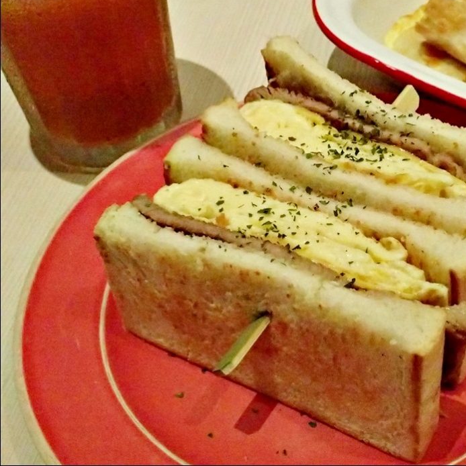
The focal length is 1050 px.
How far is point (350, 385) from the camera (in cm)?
30.9
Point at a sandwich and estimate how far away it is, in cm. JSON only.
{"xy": [301, 336], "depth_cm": 30.9}
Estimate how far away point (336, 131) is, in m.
0.359
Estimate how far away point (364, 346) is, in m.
0.298
